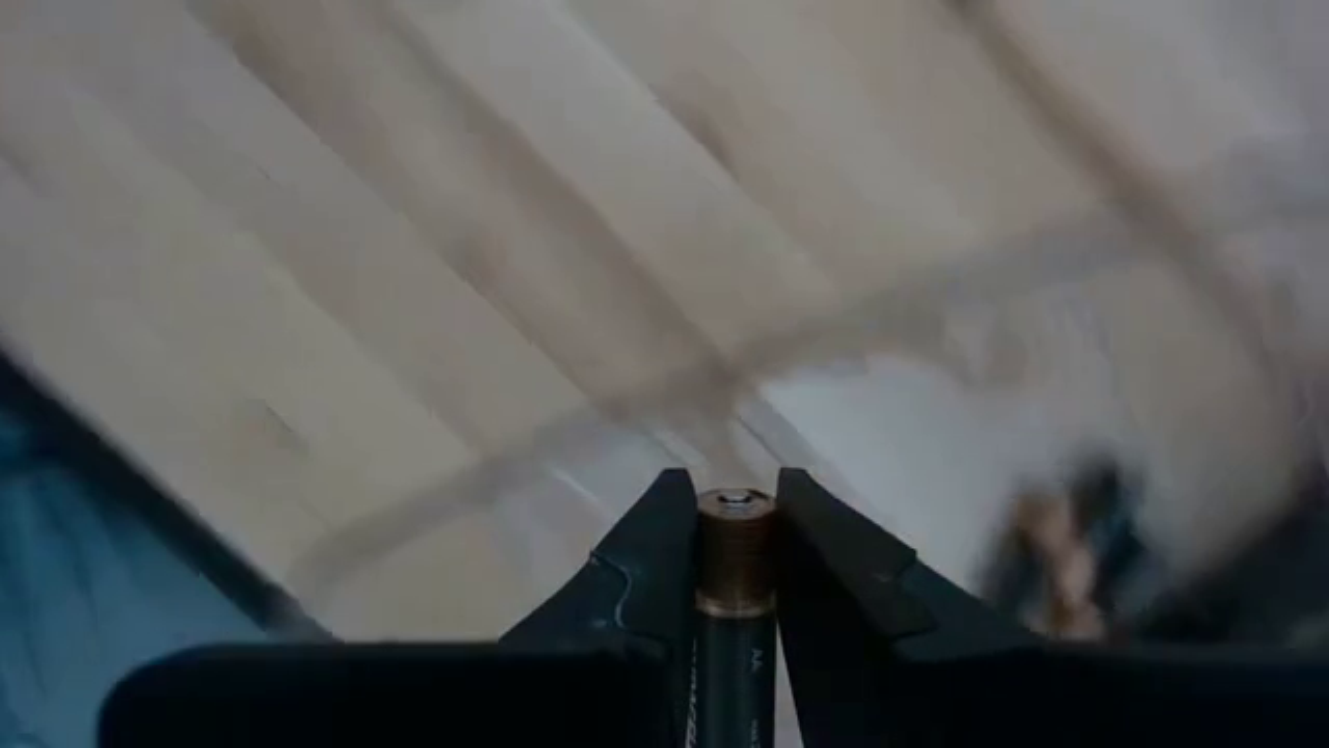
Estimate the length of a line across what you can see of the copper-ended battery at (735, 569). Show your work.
True size: about 1.8 cm
Endpoints: (734, 618), (737, 489)
Apparent size = sqrt((737 - 734)^2 + (618 - 489)^2) = 129 px
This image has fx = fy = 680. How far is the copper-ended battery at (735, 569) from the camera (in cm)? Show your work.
Depth = focal length * true size / apparent size = 680 * 1.8 / 129 = 9.5 cm
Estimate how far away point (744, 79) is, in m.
0.228
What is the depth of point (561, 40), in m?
0.231
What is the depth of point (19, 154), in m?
0.256
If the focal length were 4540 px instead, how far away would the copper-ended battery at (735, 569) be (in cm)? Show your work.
Depth = focal length * true size / apparent size = 4540 * 1.8 / 129 = 63.3 cm
